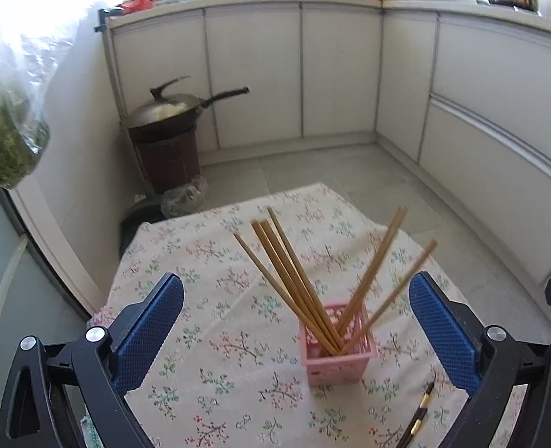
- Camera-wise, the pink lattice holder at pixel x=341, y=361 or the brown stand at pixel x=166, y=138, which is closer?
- The pink lattice holder
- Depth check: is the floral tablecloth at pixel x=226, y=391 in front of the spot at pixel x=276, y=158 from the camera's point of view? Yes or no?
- Yes
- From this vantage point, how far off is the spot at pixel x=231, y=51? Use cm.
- 97.8 centimeters
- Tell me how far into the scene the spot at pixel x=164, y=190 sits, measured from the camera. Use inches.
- 41.7 inches
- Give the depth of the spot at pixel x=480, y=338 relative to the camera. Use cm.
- 6.3 centimeters
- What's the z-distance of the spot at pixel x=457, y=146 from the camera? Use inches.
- 31.6 inches
